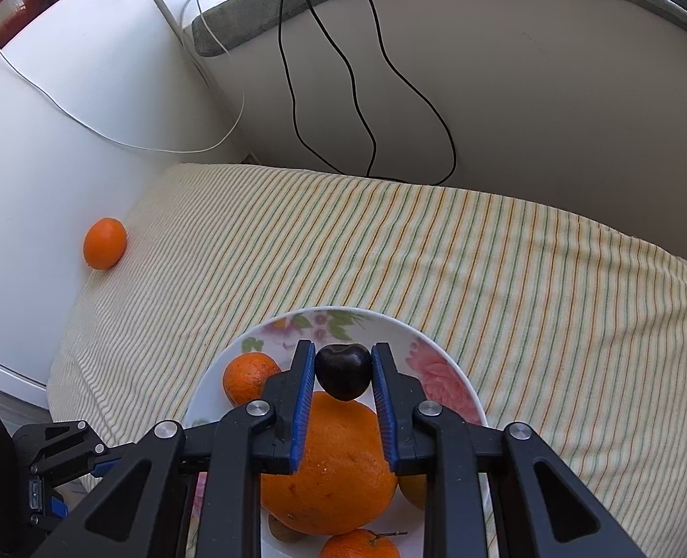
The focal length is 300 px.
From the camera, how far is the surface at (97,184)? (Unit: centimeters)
about 33.5 cm
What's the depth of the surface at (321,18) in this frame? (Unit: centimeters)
about 24.5 cm
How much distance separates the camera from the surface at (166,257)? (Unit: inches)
about 11.8 in
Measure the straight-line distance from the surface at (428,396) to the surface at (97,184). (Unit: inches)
about 19.9 in
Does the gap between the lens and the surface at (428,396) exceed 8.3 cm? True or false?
true
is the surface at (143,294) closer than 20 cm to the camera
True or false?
false
